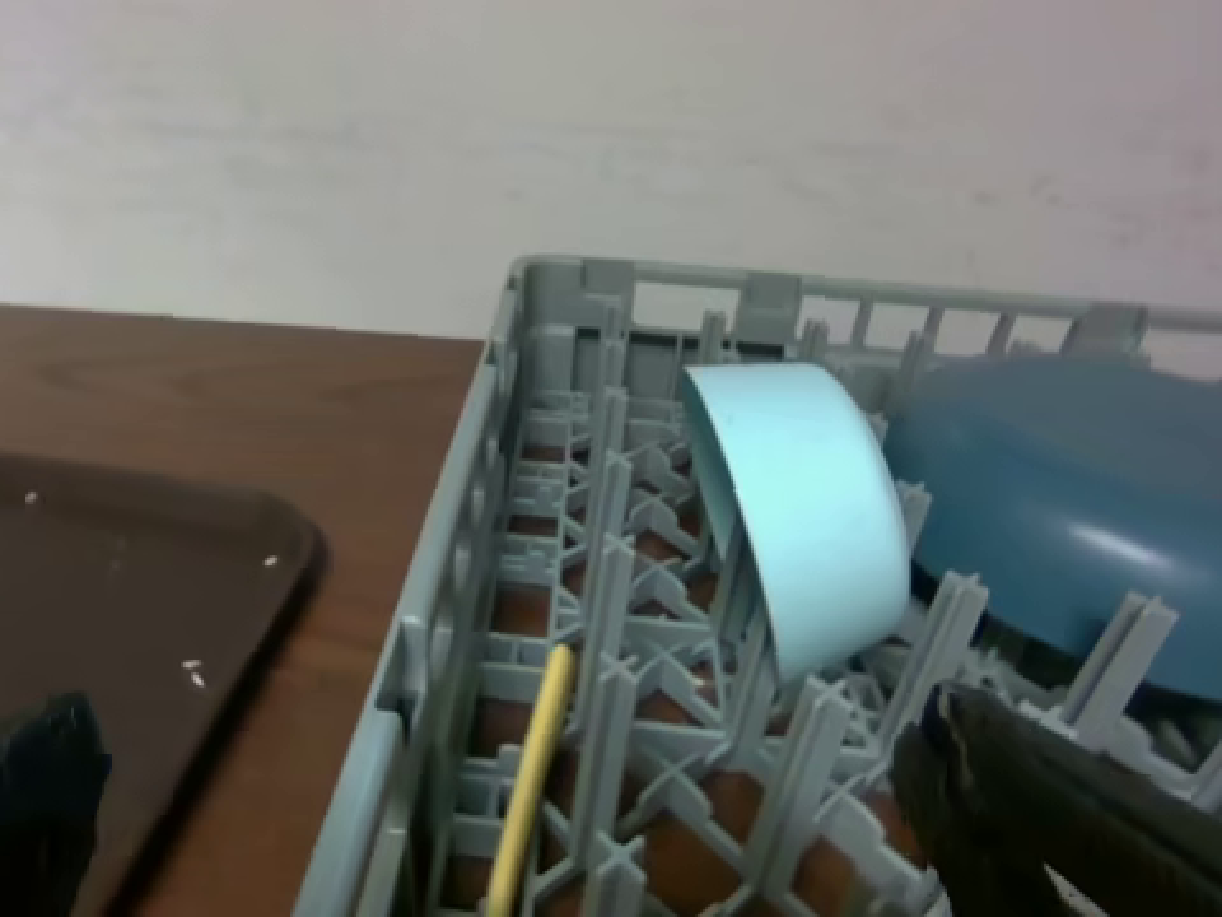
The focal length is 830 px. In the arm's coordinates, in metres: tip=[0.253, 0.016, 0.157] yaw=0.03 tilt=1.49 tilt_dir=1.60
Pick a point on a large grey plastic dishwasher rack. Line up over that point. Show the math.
Large grey plastic dishwasher rack: at (558, 531)
Going straight down, the gripper lands: below the picture
Error right in the picture ≈ 0.034 m
Error up in the picture ≈ 0.258 m
Picture right, in the arm's axes = (cos(yaw), sin(yaw)) = (cos(0.03), sin(0.03)) = (1.000, 0.030)
Picture up, in the arm's axes = (-sin(yaw), cos(yaw)) = (-0.030, 1.000)
Move = error right × picture right + error up × picture up = 0.034 × (1.000, 0.030) + 0.258 × (-0.030, 1.000) = (0.026, 0.259) m
Target = tip + move = (0.253, 0.016) + (0.026, 0.259) = (0.279, 0.275) m
Length of the move = √(0.026² + 0.259²) = 0.260 m
Lined up before moving (within 0.02 m)? 0.260 ≥ 0.02, so no
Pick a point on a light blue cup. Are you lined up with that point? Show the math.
Light blue cup: at (795, 480)
Going straight down, the gripper lands: below the picture
Error right in the picture ≈ 0.090 m
Error up in the picture ≈ 0.145 m
Picture right, in the arm's axes = (cos(yaw), sin(yaw)) = (cos(0.03), sin(0.03)) = (1.000, 0.030)
Picture up, in the arm's axes = (-sin(yaw), cos(yaw)) = (-0.030, 1.000)
Move = error right × picture right + error up × picture up = 0.090 × (1.000, 0.030) + 0.145 × (-0.030, 1.000) = (0.086, 0.148) m
Target = tip + move = (0.253, 0.016) + (0.086, 0.148) = (0.339, 0.164) m
Length of the move = √(0.086² + 0.148²) = 0.171 m
Lined up (within 0.02 m)? 0.171 ≥ 0.02, so no
